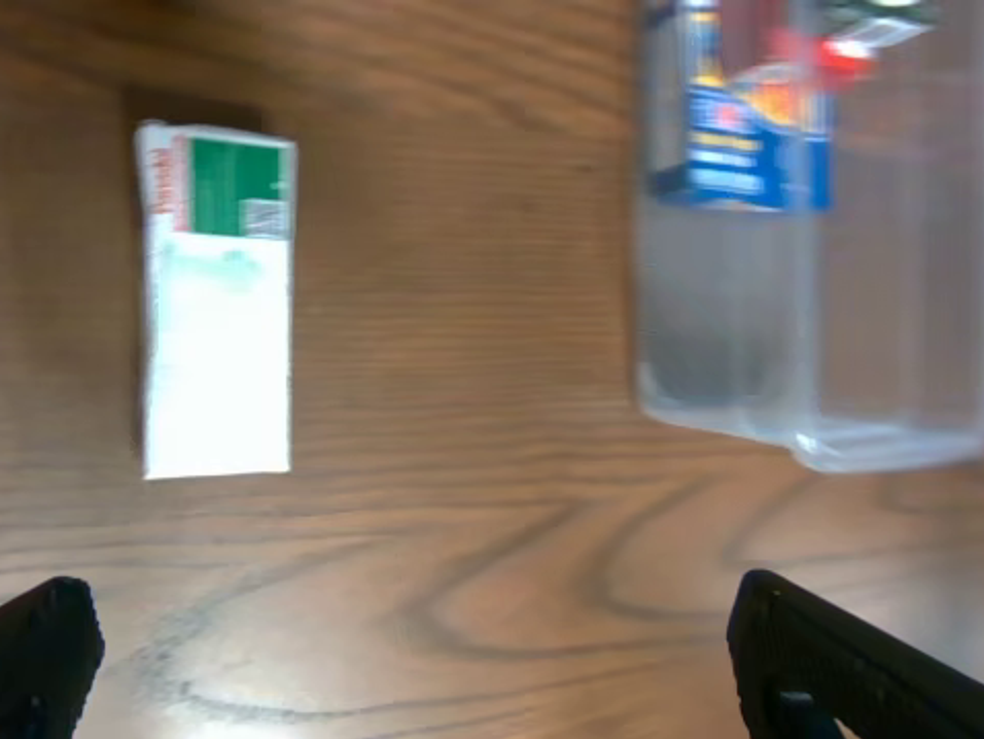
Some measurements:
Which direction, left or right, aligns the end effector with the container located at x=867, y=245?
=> Right.
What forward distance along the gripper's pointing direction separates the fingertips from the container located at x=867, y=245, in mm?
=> Approx. 335 millimeters.
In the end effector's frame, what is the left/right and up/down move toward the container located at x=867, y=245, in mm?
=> Right by 292 millimeters and down by 39 millimeters.
